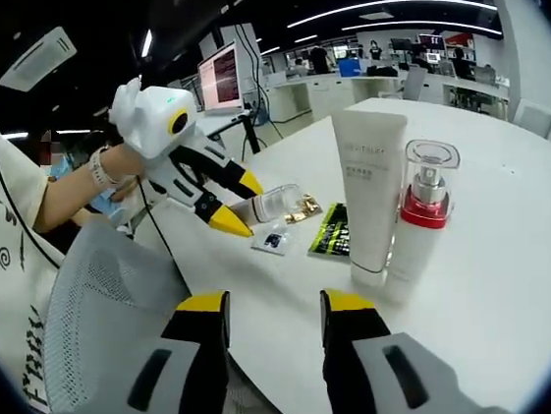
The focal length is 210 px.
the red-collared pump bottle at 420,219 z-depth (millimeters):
115
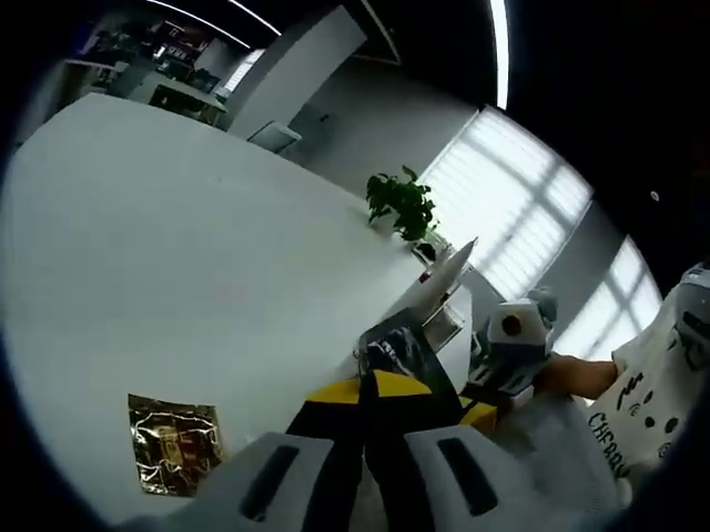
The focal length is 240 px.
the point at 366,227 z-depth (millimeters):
959
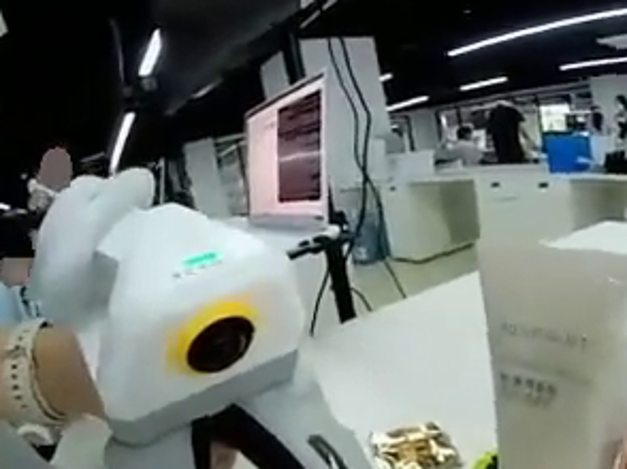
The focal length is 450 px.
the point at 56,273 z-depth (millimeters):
123
